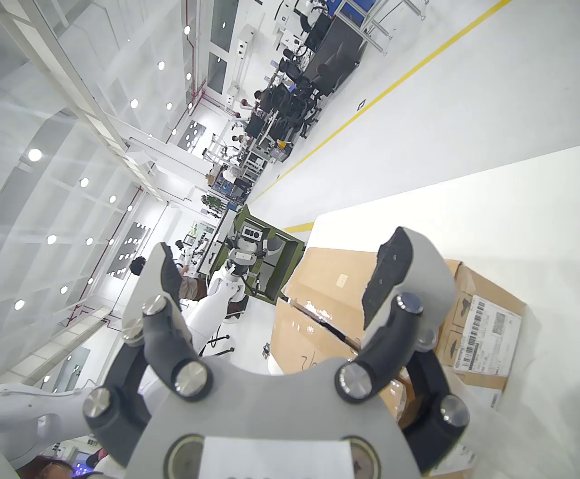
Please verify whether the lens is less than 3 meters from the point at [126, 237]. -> nope
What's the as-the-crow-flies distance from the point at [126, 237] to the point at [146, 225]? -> They're about 58 centimeters apart.
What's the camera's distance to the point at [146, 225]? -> 594 centimeters.
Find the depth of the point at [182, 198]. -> The depth is 602 centimeters.
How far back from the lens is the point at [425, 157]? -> The camera is 135 centimeters from the point at [425, 157].
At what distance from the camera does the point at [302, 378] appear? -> Around 6 centimeters.
